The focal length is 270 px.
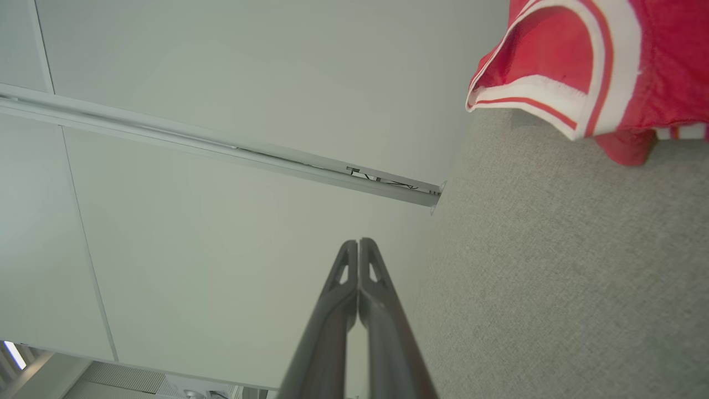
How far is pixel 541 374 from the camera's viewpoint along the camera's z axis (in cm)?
17.0

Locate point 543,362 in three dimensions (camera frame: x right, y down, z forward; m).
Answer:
(0.122, 0.090, 0.170)

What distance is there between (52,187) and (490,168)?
44.36 inches

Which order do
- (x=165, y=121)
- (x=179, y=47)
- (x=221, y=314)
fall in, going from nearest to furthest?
1. (x=179, y=47)
2. (x=165, y=121)
3. (x=221, y=314)

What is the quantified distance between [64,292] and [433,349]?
130.9cm

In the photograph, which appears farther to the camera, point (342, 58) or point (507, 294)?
point (342, 58)

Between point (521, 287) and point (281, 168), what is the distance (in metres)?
0.643

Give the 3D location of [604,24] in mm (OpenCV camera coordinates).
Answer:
(124, -97, 127)

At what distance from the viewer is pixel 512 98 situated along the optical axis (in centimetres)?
20.0

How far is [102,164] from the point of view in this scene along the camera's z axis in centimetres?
73.0

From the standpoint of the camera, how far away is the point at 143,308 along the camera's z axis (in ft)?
3.149

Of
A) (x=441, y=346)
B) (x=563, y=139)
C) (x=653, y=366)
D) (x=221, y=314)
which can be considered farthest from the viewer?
(x=221, y=314)

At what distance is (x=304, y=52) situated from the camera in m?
0.604

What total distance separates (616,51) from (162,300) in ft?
3.910

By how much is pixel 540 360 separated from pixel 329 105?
63.2 cm

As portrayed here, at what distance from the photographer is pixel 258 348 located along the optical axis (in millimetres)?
1040

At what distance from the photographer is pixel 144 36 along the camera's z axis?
0.588 metres

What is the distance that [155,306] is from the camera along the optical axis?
37.57 inches

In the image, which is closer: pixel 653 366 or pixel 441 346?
pixel 653 366

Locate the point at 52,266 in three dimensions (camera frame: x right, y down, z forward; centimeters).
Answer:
(-102.9, 15.6, 89.7)

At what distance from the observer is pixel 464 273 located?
288mm

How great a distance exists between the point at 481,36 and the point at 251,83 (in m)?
0.525

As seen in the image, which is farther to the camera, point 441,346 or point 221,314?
point 221,314
